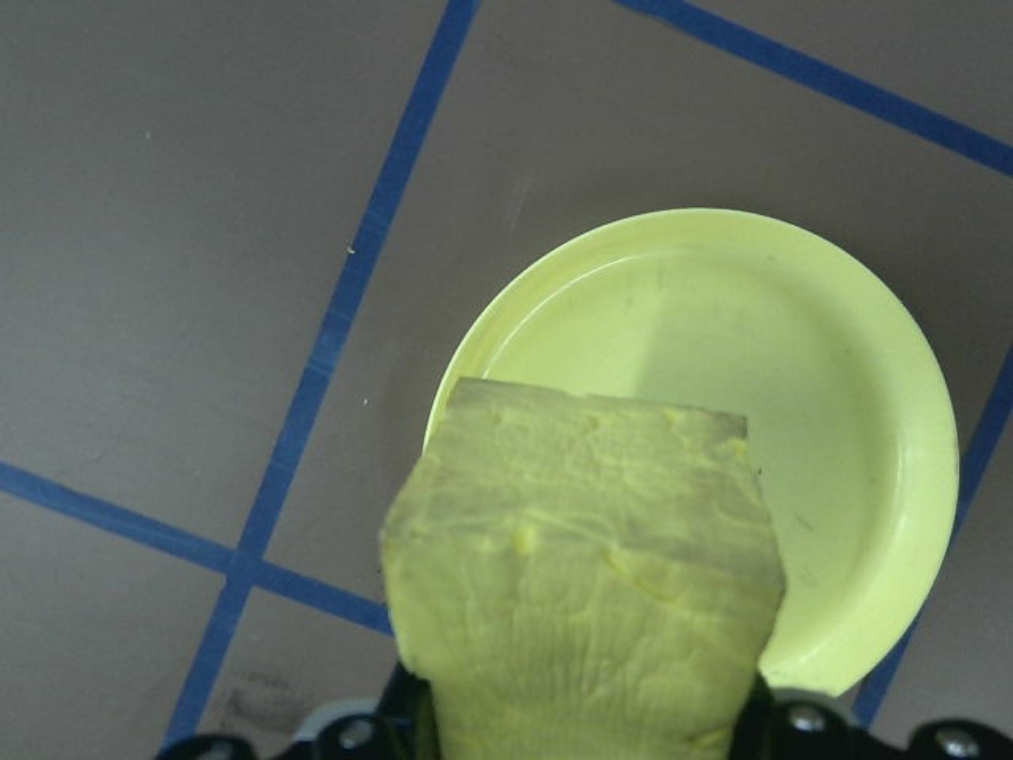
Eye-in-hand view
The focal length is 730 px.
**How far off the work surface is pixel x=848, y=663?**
Approximately 1.6 centimetres.

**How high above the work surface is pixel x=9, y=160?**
Approximately 0.0 centimetres.

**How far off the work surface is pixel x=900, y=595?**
Approximately 1.5 centimetres.

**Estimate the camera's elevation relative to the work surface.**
Approximately 26.3 centimetres.

